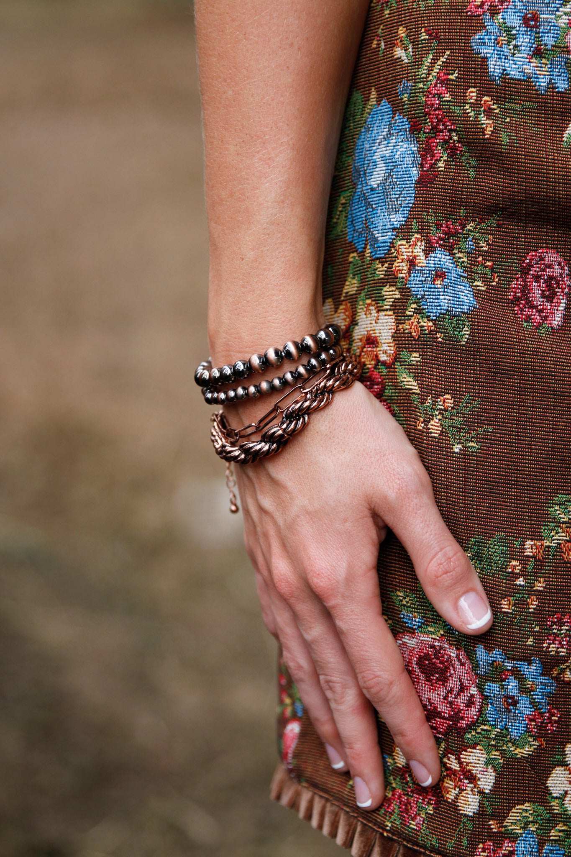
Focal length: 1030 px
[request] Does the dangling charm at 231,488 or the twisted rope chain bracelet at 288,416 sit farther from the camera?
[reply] The dangling charm.
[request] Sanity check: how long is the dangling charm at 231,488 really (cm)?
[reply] Approximately 2.4 centimeters.
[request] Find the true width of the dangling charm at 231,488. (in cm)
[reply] Approximately 0.4 centimeters.
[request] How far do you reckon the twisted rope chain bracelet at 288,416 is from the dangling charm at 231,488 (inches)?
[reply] Approximately 3.5 inches.
